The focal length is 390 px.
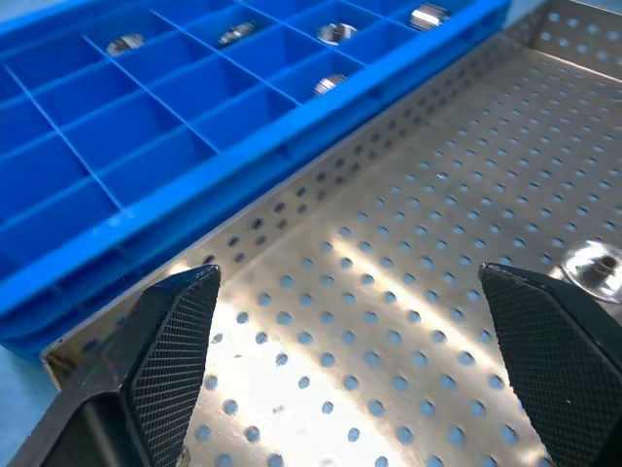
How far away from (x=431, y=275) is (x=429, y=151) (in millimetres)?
107

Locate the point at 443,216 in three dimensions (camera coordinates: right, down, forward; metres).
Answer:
(0.094, -0.011, 0.261)

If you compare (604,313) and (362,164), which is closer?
(604,313)

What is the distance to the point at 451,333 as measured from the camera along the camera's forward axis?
21.5 centimetres

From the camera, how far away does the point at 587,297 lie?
0.073 metres

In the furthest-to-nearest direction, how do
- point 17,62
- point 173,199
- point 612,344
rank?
1. point 17,62
2. point 173,199
3. point 612,344

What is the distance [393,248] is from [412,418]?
0.330 feet

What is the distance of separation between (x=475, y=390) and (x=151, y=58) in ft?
1.036

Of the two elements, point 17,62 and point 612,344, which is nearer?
point 612,344

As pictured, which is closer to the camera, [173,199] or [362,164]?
[173,199]

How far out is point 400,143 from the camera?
0.294 meters

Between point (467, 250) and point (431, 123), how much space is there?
0.118 m

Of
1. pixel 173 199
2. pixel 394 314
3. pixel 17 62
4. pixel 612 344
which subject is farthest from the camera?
pixel 17 62

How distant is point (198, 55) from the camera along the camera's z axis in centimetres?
30.5

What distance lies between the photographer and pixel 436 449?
18.1 centimetres

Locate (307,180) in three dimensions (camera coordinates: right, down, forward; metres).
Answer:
(0.001, -0.031, 0.230)

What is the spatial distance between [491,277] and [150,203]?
0.469 feet

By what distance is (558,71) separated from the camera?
34.2 cm

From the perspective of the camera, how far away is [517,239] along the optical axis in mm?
249

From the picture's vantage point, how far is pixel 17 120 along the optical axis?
9.90 inches

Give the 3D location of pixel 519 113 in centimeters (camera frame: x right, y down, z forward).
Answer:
(17.8, -9.9, 31.6)

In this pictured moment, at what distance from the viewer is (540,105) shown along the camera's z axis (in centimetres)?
31.9

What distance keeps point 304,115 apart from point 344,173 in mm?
61
